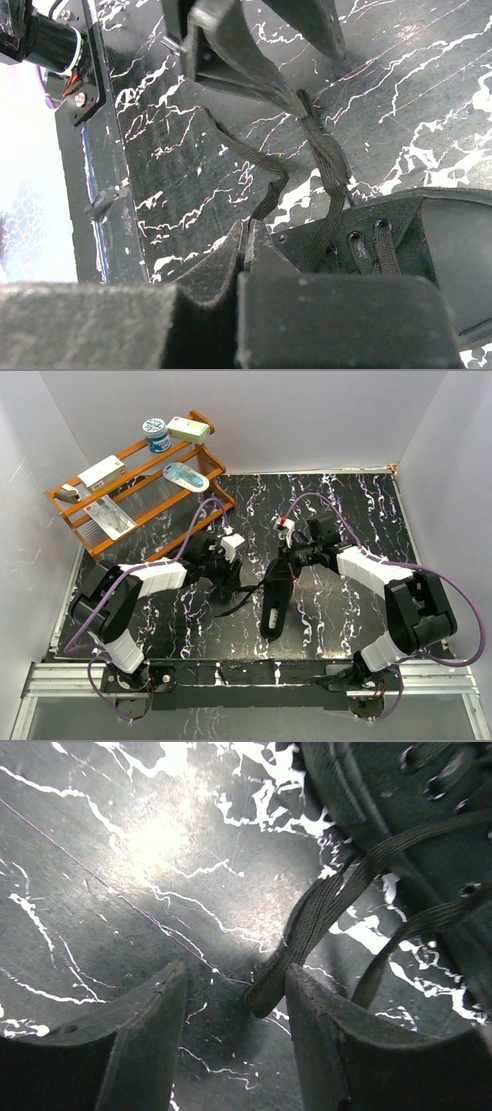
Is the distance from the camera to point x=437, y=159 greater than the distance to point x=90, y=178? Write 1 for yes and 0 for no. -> 0
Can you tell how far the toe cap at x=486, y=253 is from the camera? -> 138 mm
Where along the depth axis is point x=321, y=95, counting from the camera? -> 247 mm
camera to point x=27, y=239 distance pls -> 507 mm
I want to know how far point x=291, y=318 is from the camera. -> 31 mm
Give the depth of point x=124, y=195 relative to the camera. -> 379 mm
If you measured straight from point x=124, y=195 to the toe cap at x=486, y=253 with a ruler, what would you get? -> 341 mm
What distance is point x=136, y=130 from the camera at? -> 377 mm
